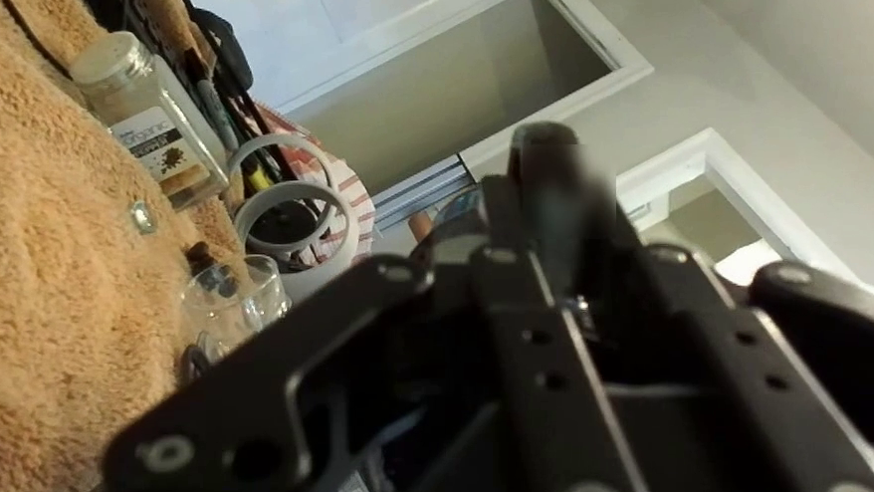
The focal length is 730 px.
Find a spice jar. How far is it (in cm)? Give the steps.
Pixel: (129, 89)
Endpoints: (93, 44), (217, 193)
Size in the image = sqrt((217 - 93)^2 + (193 - 44)^2) = 194 px
Physical size: about 11.1 cm
Depth = focal length * physical size / size in the image = 730 * 11.1 / 194 = 41.8 cm
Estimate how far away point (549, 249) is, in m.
0.147
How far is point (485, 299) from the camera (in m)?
0.112
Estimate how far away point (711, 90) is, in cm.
346.5
